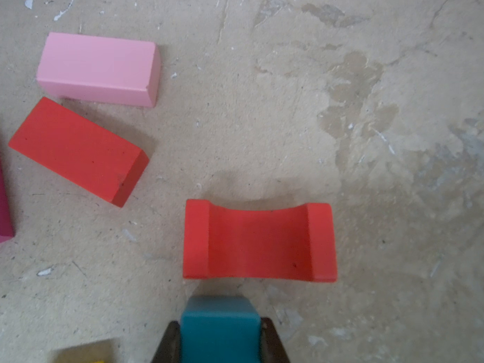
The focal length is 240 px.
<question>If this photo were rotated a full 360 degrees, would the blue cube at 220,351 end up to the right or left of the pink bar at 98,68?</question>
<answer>right</answer>
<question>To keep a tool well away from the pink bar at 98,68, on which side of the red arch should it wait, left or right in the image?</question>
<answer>right</answer>
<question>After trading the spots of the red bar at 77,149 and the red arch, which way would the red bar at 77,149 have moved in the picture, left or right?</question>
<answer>right</answer>
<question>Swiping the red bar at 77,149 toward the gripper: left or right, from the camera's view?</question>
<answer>right</answer>
